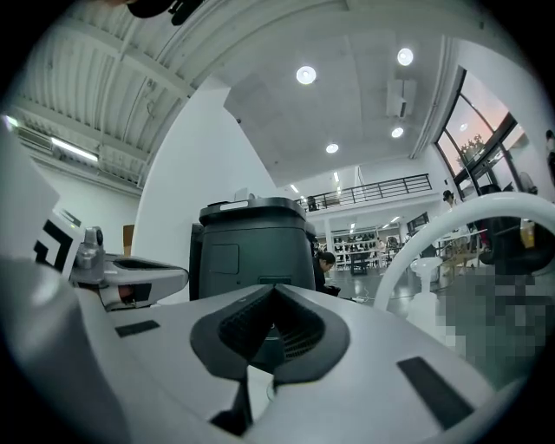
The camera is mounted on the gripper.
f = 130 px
Along the viewing direction, how far away is the cabinet located at 251,247? (Unit: inches) Number only. 20
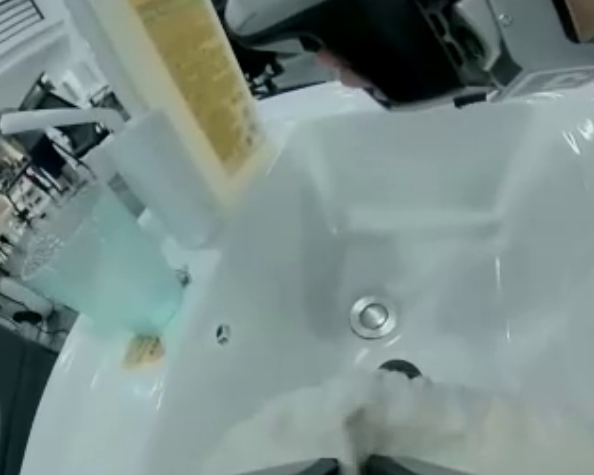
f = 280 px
Along the viewing direction, how far away is point 244,212? (Unit: inches) Number only. 11
